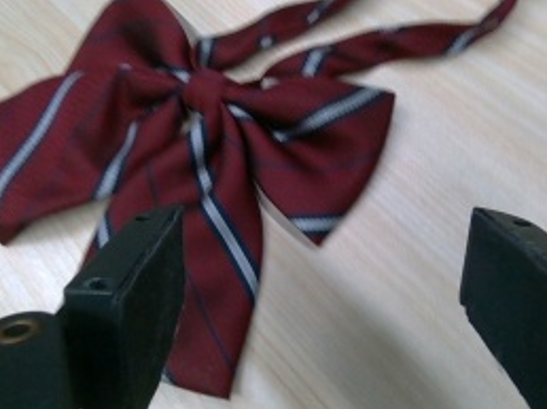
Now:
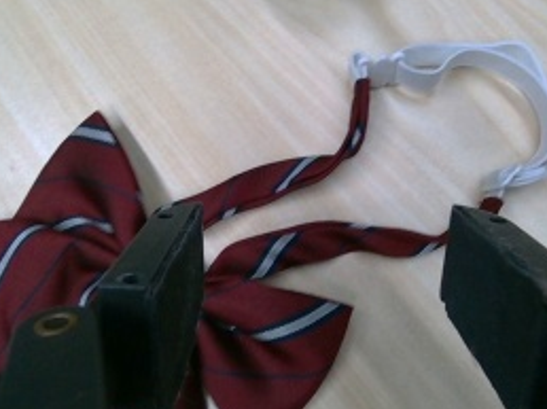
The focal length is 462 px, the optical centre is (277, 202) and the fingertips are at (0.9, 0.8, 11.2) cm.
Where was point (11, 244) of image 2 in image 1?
[60, 91]
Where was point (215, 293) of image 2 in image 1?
[260, 93]
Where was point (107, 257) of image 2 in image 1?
[157, 88]
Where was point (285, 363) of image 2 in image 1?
[333, 155]
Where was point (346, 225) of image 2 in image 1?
[378, 33]
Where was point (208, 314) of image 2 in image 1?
[255, 115]
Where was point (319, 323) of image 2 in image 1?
[363, 106]
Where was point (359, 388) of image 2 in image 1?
[412, 177]
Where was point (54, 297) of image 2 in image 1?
[105, 127]
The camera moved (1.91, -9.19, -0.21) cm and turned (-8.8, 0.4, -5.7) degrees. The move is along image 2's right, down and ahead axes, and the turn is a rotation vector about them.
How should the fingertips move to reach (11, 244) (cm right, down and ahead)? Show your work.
In image 1: (60, 91)
Lens distortion: small
Corrected for the turn = (60, 91) rotated by (8.8, -0.4, 5.7) degrees = (60, -11)
Parallax in y = -11 - 244 = -255 px
Pixels from centre = -11 - 202 = -213 px
Depth = (focal length · move down - pixels from centre · move ahead) / parallax = (462 · (-9.19) - (-213) · (-0.21)) / (-255) = (-4245.78 - 44.73) / (-255) = -4290.51 / (-255) = 16.8 cm
Right of the camera = (x - centre x) · depth / focal length = (11 - 277) · 16.8 / 462 = -9.7 cm
Down from the camera = (y - centre y) · depth / focal length = (244 - 202) · 16.8 / 462 = 1.5 cm
From the fingertips = (right, down, depth) - fingertips = (-9.7, 1.5, 16.8) - (0.9, 0.8, 11.2) = (-10.6, 0.7, 5.6) cm
If I closed now, would that point be between the fingertips? no
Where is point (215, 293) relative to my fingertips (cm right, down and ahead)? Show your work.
In image 1: (260, 93)
Lens distortion: small
Corrected for the turn = (260, 93) rotated by (8.8, -0.4, 5.7) degrees = (271, 13)
Parallax in y = 13 - 293 = -280 px
Pixels from centre = 13 - 202 = -189 px
Depth = (focal length · move down - pixels from centre · move ahead) / parallax = (462 · (-9.19) - (-189) · (-0.21)) / (-280) = (-4245.78 - 39.69) / (-280) = -4285.47 / (-280) = 15.3 cm
Right of the camera = (x - centre x) · depth / focal length = (215 - 277) · 15.3 / 462 = -2.1 cm
Down from the camera = (y - centre y) · depth / focal length = (293 - 202) · 15.3 / 462 = 3.0 cm
From the fingertips = (right, down, depth) - fingertips = (-2.1, 3.0, 15.3) - (0.9, 0.8, 11.2) = (-3.0, 2.2, 4.1) cm
If I closed now, would that point be between the fingertips? no
